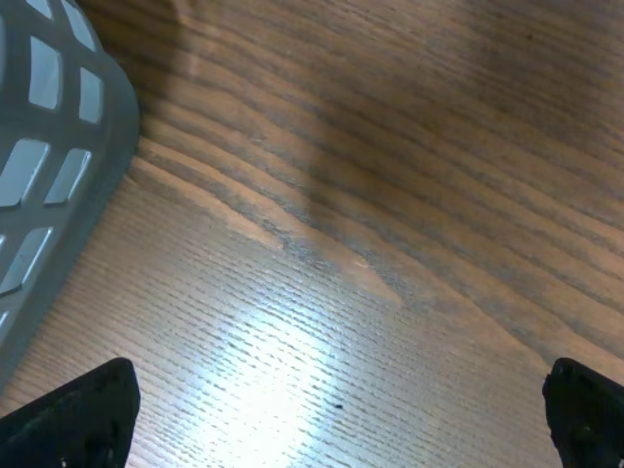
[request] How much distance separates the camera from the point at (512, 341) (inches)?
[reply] The point at (512, 341) sits about 7.2 in away.
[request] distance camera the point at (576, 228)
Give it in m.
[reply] 0.177 m, roughly.
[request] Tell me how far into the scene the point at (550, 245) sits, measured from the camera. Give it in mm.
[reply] Maybe 179 mm.
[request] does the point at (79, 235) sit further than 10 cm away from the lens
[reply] Yes
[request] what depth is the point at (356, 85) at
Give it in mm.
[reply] The camera is 190 mm from the point at (356, 85).
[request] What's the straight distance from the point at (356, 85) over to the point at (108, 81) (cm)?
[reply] It's about 10.2 cm.
